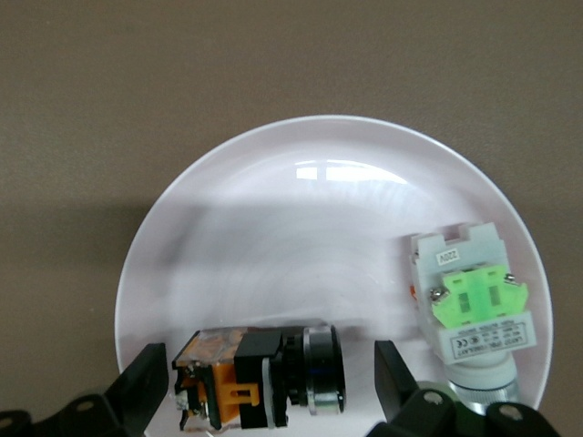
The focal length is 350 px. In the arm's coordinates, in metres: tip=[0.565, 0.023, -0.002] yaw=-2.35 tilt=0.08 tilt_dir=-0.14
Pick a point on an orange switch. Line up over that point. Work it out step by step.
Orange switch: at (255, 378)
Where the gripper would land: (270, 348)
Error right in the image ~ -0.002 m
Error up in the image ~ 0.001 m
Image right, in the arm's axes = (cos(yaw), sin(yaw)) = (cos(-2.35), sin(-2.35)) = (-0.703, -0.711)
Image up, in the arm's axes = (-sin(yaw), cos(yaw)) = (0.711, -0.703)
Move = error right * image right + error up * image up = -0.002 * (-0.703, -0.711) + 0.001 * (0.711, -0.703) = (0.002, 0.001) m
New position = tip + move = (0.565, 0.023) + (0.002, 0.001) = (0.567, 0.024) m
Length of the move = sqrt(0.002**2 + 0.001**2) = 0.002 m
Lined up before the move (within 0.02 m)? 0.002 < 0.02, so yes
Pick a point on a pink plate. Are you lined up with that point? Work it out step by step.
Pink plate: at (301, 218)
Where the gripper would land: (270, 348)
Error right in the image ~ 0.015 m
Error up in the image ~ 0.060 m
Image right, in the arm's axes = (cos(yaw), sin(yaw)) = (cos(-2.35), sin(-2.35)) = (-0.703, -0.711)
Image up, in the arm's axes = (-sin(yaw), cos(yaw)) = (0.711, -0.703)
Move = error right * image right + error up * image up = 0.015 * (-0.703, -0.711) + 0.060 * (0.711, -0.703) = (0.032, -0.053) m
New position = tip + move = (0.565, 0.023) + (0.032, -0.053) = (0.597, -0.030) m
Length of the move = sqrt(0.032**2 + (-0.053)**2) = 0.062 m
Lined up (within 0.02 m)? 0.062 >= 0.02, so no
